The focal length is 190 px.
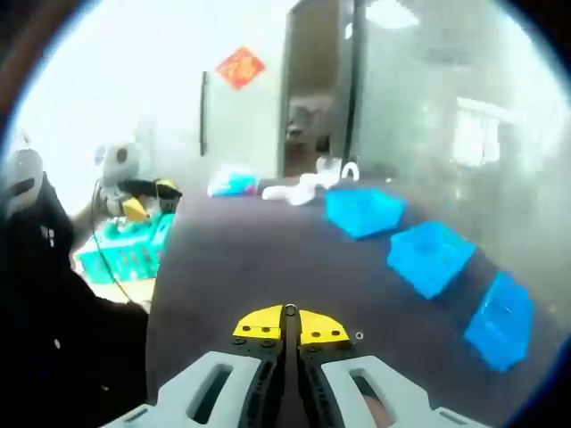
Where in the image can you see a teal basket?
(125, 250)

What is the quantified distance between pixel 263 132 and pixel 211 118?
48.9cm

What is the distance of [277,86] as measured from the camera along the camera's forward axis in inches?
53.18

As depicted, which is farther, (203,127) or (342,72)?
(203,127)

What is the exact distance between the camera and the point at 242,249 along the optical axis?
12.26 inches

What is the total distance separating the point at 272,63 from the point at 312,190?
59.04 inches

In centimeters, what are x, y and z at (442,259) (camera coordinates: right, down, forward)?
(30.7, 8.3, 30.1)

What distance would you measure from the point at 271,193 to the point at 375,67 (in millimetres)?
681

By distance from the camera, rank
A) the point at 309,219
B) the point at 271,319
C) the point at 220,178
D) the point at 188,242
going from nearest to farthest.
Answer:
the point at 271,319 → the point at 188,242 → the point at 309,219 → the point at 220,178

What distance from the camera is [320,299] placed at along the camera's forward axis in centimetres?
23.0

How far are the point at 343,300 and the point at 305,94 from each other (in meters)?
1.504

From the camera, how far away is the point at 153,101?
108.6 cm

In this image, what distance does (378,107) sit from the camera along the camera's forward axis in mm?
602

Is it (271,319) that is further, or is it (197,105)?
(197,105)

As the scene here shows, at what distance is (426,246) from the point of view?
0.331 metres

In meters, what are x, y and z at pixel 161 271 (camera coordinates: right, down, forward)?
(-0.214, 0.082, 0.237)

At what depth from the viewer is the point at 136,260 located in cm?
95.0

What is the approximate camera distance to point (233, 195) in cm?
51.3
